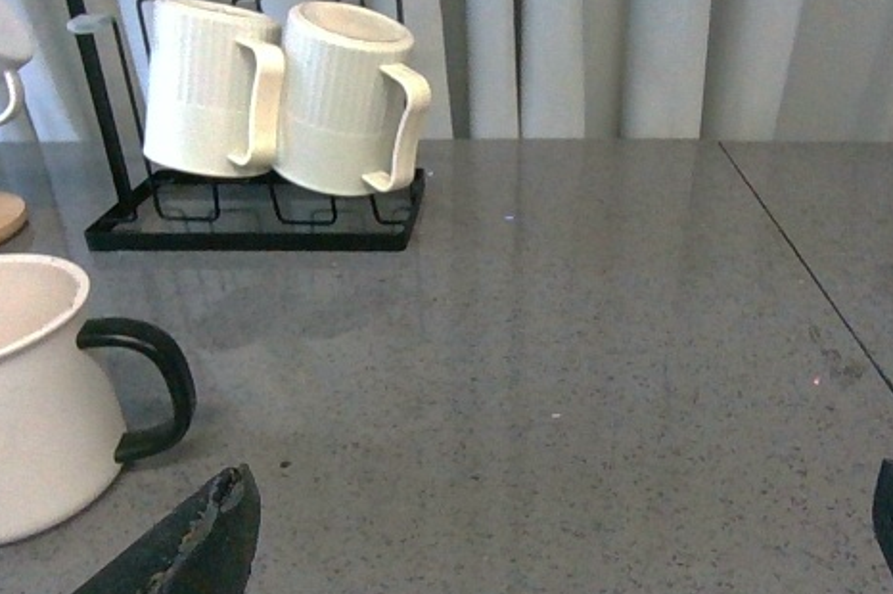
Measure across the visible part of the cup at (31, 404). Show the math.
True size: about 11.2 cm
Opposite edges: (31, 255), (31, 533)
Size in pixels = 533 - 255 = 278 px
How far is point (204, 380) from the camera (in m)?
0.38
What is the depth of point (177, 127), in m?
0.46
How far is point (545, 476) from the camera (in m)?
0.32
